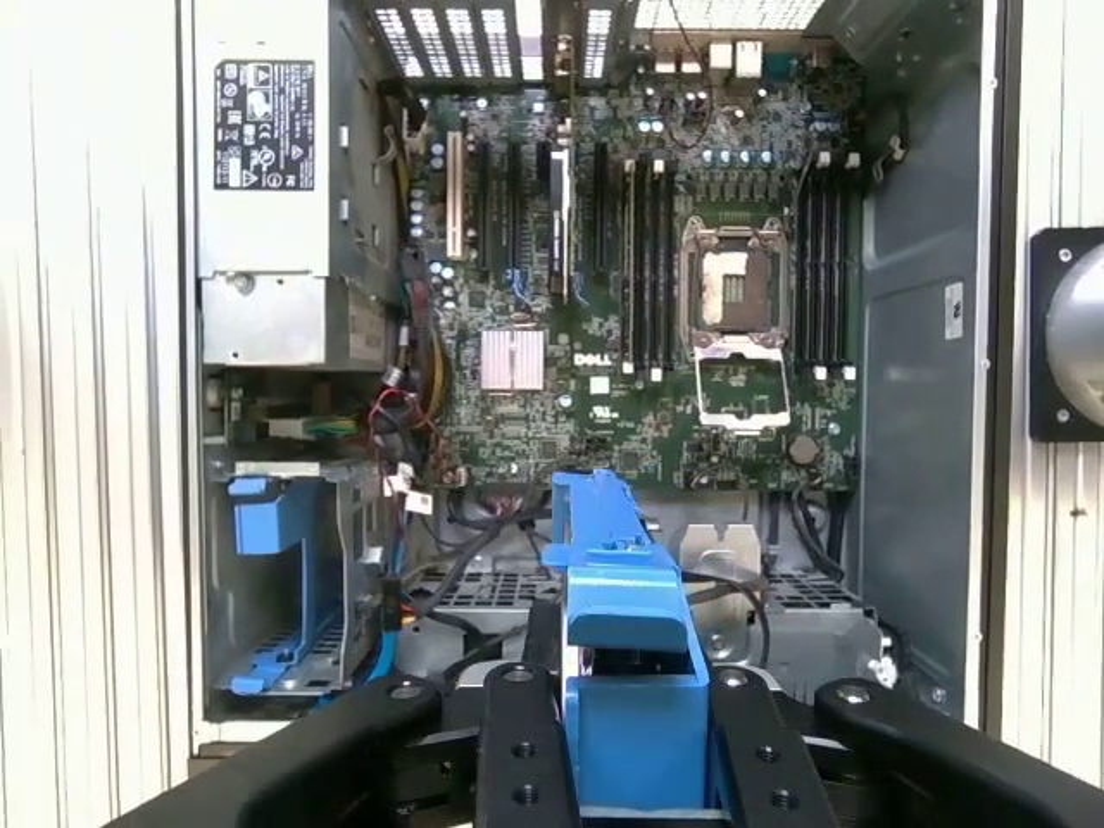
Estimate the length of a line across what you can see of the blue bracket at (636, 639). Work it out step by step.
True size ≈ 1.9 cm
Edges: (577, 647), (694, 632)
Apparent size = √((694 - 577)² + (647 - 632)²) = 118 px
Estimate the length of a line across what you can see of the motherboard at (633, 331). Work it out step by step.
True size ≈ 29.0 cm
Edges: (633, 80), (633, 483)
Apparent size = 483 - 80 = 403 px
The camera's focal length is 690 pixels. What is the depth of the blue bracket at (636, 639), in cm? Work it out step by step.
Depth = focal length · true size / apparent size = 690 · 1.9 / 118 = 11.1 cm
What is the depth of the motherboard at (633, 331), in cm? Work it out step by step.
Depth = focal length · true size / apparent size = 690 · 29.0 / 403 = 49.7 cm
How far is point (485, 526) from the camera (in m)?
0.502
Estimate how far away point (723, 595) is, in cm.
41.3
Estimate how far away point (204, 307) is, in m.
0.344
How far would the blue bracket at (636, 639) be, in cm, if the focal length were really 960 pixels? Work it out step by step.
Depth = focal length · true size / apparent size = 960 · 1.9 / 118 = 15.5 cm
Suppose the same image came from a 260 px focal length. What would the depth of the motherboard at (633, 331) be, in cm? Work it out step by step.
Depth = focal length · true size / apparent size = 260 · 29.0 / 403 = 18.7 cm
